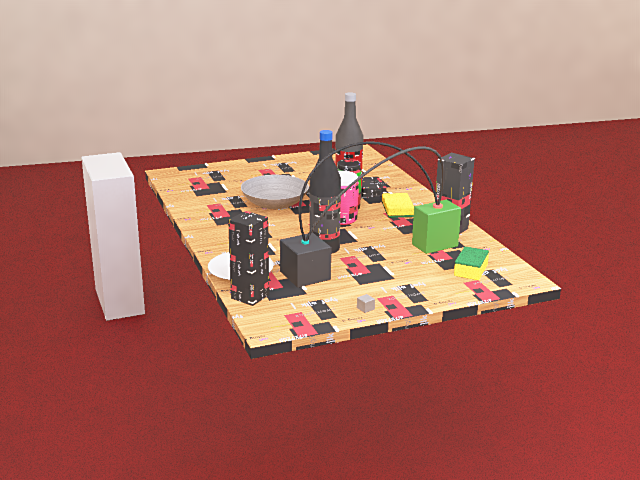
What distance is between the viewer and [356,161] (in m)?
2.40

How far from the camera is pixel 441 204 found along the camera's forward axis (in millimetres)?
2191

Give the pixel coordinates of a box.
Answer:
(457,184)

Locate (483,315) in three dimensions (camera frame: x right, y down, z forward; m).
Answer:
(0.665, 0.307, 3.626)

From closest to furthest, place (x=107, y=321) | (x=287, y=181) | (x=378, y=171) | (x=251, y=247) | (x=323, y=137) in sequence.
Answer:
(x=251, y=247)
(x=323, y=137)
(x=287, y=181)
(x=378, y=171)
(x=107, y=321)

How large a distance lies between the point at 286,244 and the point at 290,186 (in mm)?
520

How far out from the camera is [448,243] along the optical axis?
2.21 m

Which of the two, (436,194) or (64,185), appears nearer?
(436,194)

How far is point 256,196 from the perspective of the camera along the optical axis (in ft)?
8.19

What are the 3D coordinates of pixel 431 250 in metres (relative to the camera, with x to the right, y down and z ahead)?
(0.274, 0.026, 2.193)

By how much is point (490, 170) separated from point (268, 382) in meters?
2.50

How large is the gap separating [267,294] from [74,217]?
2.76 m

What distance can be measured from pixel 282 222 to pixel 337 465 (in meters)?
0.86

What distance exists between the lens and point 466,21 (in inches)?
217.84

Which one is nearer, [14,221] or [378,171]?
[378,171]

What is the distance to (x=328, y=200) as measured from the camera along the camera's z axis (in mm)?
2124

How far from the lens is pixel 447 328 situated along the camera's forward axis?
3.53 meters

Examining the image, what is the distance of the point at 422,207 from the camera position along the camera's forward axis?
86.02 inches
